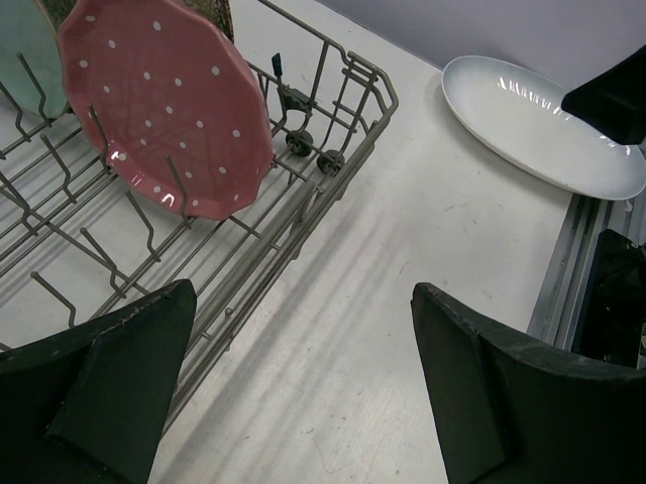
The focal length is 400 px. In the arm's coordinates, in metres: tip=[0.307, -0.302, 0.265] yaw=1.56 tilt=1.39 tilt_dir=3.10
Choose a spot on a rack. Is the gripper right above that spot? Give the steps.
Rack: at (88, 246)
Where the gripper would land: (257, 391)
Error right in the picture ≈ -0.178 m
Error up in the picture ≈ 0.128 m
Picture right, in the arm's axes = (cos(yaw), sin(yaw)) = (cos(1.56), sin(1.56)) = (0.011, 1.000)
Picture up, in the arm's axes = (-sin(yaw), cos(yaw)) = (-1.000, 0.011)
Move = error right × picture right + error up × picture up = -0.178 × (0.011, 1.000) + 0.128 × (-1.000, 0.011) = (-0.130, -0.177) m
Target = tip + move = (0.307, -0.302) + (-0.130, -0.177) = (0.177, -0.479) m
Distance to move = √((-0.130)² + (-0.177)²) = 0.220 m
Lined up (within 0.02 m)? 0.220 ≥ 0.02, so no
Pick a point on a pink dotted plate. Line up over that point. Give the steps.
Pink dotted plate: at (172, 90)
Where the gripper would land: (257, 391)
Error right in the picture ≈ -0.094 m
Error up in the picture ≈ 0.203 m
Picture right, in the arm's axes = (cos(yaw), sin(yaw)) = (cos(1.56), sin(1.56)) = (0.011, 1.000)
Picture up, in the arm's axes = (-sin(yaw), cos(yaw)) = (-1.000, 0.011)
Move = error right × picture right + error up × picture up = -0.094 × (0.011, 1.000) + 0.203 × (-1.000, 0.011) = (-0.204, -0.092) m
Target = tip + move = (0.307, -0.302) + (-0.204, -0.092) = (0.103, -0.394) m
Distance to move = √((-0.204)² + (-0.092)²) = 0.224 m
Lined up to begin with (within 0.02 m)? 0.224 ≥ 0.02, so no
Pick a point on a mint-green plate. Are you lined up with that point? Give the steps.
Mint-green plate: at (27, 34)
Where the gripper would land: (257, 391)
Error right in the picture ≈ -0.222 m
Error up in the picture ≈ 0.256 m
Picture right, in the arm's axes = (cos(yaw), sin(yaw)) = (cos(1.56), sin(1.56)) = (0.011, 1.000)
Picture up, in the arm's axes = (-sin(yaw), cos(yaw)) = (-1.000, 0.011)
Move = error right × picture right + error up × picture up = -0.222 × (0.011, 1.000) + 0.256 × (-1.000, 0.011) = (-0.258, -0.219) m
Target = tip + move = (0.307, -0.302) + (-0.258, -0.219) = (0.049, -0.521) m
Distance to move = √((-0.258)² + (-0.219)²) = 0.338 m
Lined up (within 0.02 m)? 0.338 ≥ 0.02, so no
